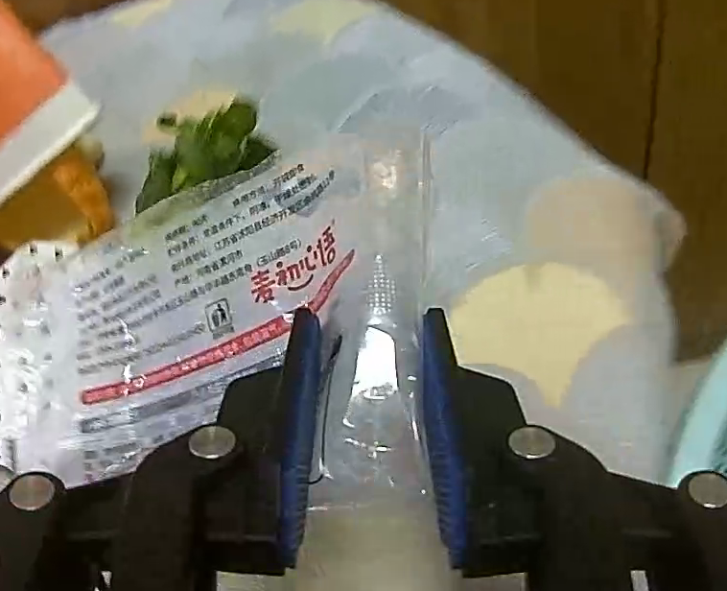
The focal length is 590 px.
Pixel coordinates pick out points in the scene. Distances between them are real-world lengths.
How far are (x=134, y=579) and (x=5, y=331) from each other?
0.556 feet

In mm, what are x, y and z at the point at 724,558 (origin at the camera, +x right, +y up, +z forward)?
(45, -36, 60)

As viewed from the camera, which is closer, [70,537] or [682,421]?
[70,537]

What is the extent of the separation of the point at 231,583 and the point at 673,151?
521 millimetres

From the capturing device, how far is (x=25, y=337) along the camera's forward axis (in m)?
0.19

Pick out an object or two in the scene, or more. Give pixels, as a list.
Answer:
- clear plastic wrapper [222, 324]

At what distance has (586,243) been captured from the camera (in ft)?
0.60

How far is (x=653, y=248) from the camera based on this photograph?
190mm

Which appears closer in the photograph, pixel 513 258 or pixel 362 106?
pixel 513 258

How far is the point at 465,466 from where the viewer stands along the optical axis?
81 mm

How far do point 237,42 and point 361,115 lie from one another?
107 millimetres

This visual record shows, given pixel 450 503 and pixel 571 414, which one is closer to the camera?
pixel 450 503

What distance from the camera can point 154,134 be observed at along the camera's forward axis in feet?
0.87

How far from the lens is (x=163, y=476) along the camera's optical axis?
0.07 meters

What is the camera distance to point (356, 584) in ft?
0.46

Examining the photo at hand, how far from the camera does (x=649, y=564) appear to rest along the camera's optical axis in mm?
71

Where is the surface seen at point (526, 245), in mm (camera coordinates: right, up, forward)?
(52, 15, 186)

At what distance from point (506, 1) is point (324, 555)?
38.6 cm
